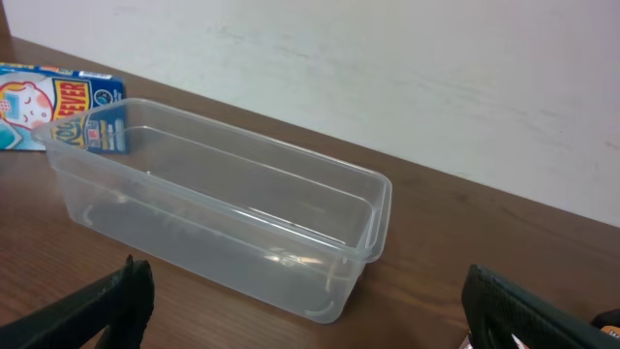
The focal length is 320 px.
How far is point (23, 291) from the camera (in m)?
0.25
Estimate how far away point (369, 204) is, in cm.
33.0
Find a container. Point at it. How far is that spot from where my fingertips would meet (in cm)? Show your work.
Where the fingertips would meet: at (306, 288), depth ≈ 9.5 cm
Container: at (170, 209), depth ≈ 26.1 cm
Ahead = object depth − fingertip depth = 26.1 − 9.5 = 16.6 cm
Right of the fingertips ≈ -11.3 cm
Down from the fingertips ≈ -0.4 cm
Total distance = √(ahead² + right² + down²) = √(16.6² + (-11.3)² + (-0.4)²) = 20.1 cm
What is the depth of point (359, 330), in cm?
27.8
